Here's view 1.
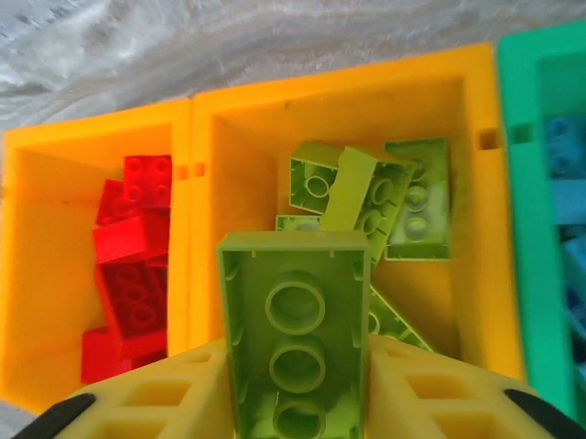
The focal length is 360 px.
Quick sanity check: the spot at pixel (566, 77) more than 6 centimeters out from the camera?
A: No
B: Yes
B
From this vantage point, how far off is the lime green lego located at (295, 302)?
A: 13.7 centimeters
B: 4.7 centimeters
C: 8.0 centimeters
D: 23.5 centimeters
C
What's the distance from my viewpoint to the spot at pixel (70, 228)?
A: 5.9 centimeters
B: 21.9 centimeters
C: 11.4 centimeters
B
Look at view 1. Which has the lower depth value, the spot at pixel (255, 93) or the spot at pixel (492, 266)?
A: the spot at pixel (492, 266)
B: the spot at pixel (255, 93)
A
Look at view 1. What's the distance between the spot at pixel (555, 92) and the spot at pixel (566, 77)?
1.0 centimeters
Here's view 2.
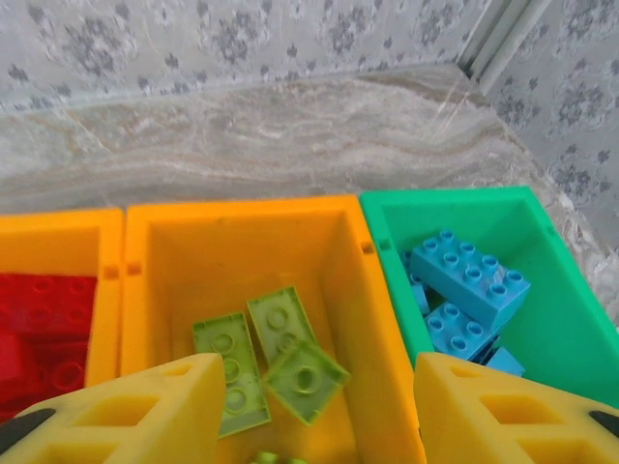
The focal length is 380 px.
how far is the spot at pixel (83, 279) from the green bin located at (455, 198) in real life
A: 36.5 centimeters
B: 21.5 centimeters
B
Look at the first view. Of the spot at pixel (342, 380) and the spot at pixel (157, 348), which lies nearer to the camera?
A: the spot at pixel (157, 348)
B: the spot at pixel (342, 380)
B
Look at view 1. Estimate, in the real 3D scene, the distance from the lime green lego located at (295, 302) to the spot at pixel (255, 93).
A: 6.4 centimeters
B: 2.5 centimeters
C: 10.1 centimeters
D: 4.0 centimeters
C
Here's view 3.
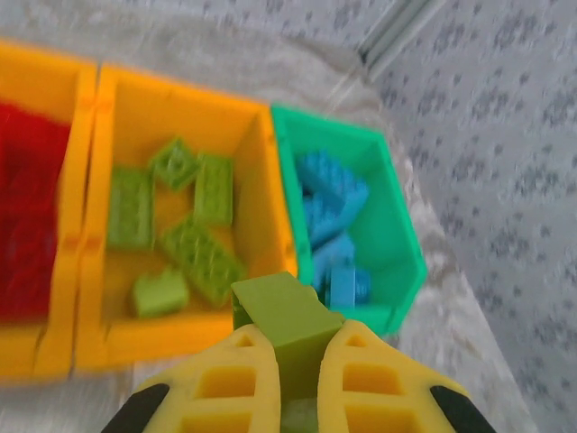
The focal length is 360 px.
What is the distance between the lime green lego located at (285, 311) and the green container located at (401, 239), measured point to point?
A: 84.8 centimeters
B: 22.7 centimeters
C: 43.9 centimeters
B
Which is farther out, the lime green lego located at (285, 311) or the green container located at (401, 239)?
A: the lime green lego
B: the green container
B
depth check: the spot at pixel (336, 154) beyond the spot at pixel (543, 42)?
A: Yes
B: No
B
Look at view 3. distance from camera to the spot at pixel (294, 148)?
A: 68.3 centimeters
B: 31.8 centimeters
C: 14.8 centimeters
B
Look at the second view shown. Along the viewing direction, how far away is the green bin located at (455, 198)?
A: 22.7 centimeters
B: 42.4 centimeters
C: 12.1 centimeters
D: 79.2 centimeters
A
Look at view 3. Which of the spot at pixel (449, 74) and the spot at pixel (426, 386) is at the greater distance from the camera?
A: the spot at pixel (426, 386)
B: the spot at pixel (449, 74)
B
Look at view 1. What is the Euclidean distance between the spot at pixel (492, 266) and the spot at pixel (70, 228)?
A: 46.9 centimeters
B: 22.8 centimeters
B
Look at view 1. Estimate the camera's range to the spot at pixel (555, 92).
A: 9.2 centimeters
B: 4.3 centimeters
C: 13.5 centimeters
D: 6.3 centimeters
C
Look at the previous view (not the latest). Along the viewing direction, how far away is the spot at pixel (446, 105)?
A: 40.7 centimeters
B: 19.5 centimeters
A
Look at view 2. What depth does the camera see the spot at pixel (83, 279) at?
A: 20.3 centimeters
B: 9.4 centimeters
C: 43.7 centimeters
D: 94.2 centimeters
A
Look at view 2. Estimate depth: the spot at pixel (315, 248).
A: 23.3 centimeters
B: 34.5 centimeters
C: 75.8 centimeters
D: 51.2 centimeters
A
